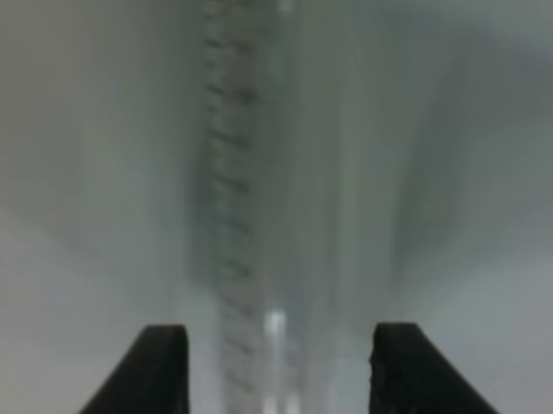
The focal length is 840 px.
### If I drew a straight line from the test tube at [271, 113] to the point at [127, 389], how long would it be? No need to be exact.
~48mm

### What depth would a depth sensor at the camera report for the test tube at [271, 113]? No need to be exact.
It's roughly 126mm from the lens.

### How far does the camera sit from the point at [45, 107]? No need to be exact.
It's 130mm away.

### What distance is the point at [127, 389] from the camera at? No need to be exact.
Its depth is about 97mm.

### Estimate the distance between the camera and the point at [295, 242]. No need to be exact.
Roughly 133mm.

